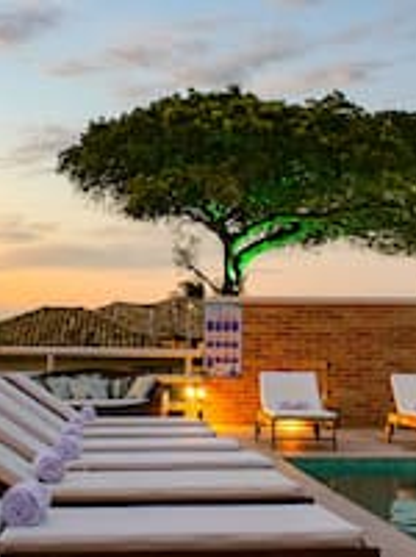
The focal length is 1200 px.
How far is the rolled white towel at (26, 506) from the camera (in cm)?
418.4
